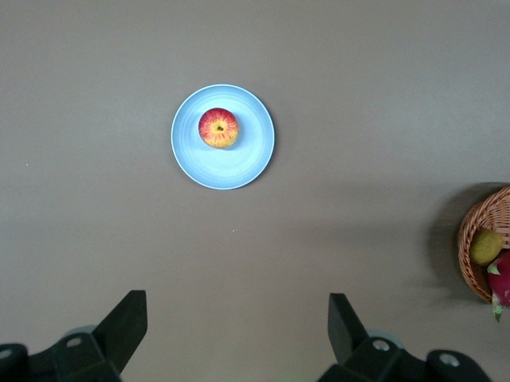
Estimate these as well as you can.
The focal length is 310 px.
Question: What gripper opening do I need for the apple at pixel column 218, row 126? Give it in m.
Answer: 0.07m.

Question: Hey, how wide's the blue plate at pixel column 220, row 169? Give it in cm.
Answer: 20cm.

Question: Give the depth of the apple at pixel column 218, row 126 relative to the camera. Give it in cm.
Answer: 55cm.

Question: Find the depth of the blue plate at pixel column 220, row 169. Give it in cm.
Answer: 62cm.

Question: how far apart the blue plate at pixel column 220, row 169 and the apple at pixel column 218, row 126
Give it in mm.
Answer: 98mm.

